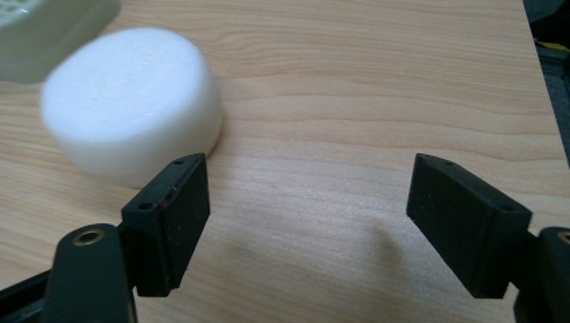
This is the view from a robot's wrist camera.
Between point (515, 210) and point (291, 195), what's the distance, in cm? Number only.
8
What is the Euclidean distance between point (437, 281) and point (63, 189), in cm? Number only.
16
Tell me the distance from the viewpoint to point (291, 195). Report lengths in cm. Number only.
12
Is it more than 5 cm from the camera to point (437, 281)? Return a boolean.
True
Estimate depth: point (515, 210). Report lengths in cm. Number only.
6
